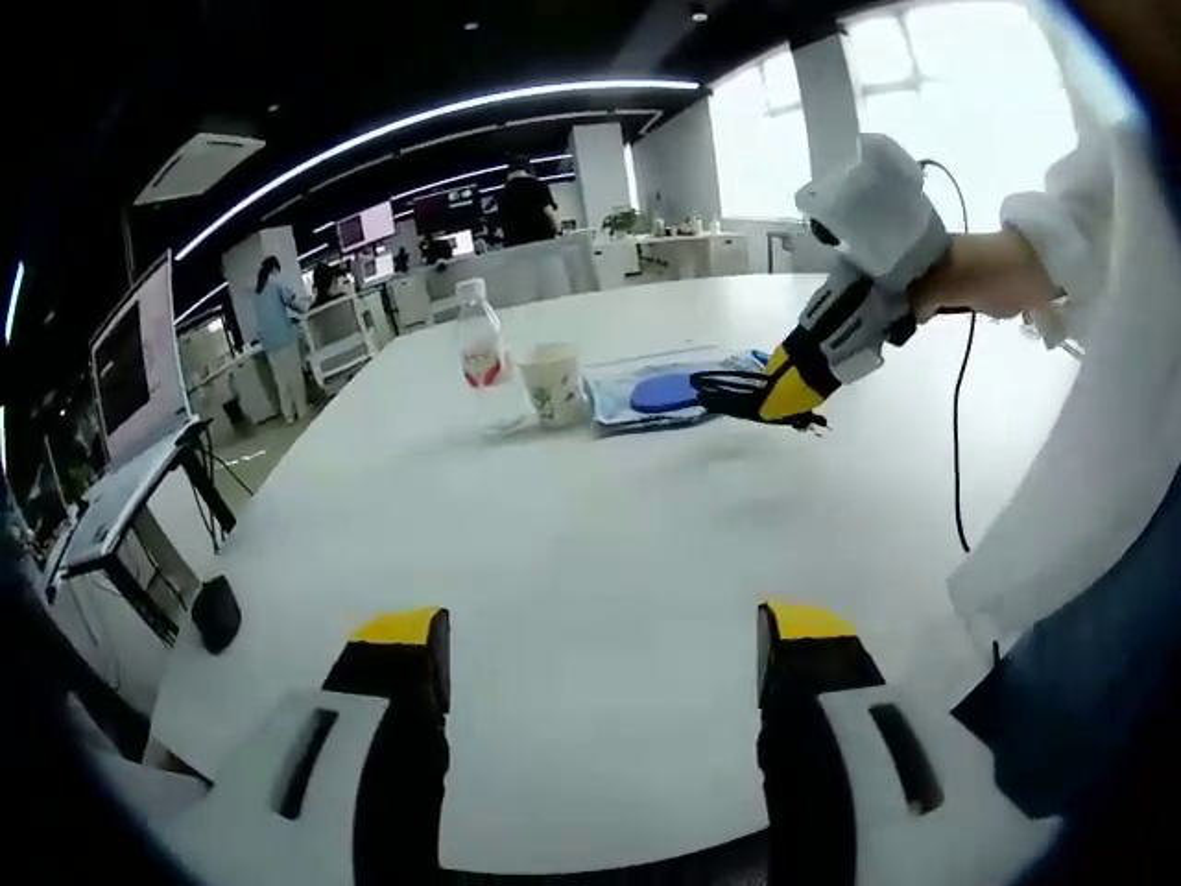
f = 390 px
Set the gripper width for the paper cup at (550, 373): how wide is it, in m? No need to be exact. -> That'd be about 0.06 m.
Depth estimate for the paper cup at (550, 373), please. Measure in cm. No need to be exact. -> Approximately 39 cm.
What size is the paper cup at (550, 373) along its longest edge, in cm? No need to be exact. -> My estimate is 9 cm.
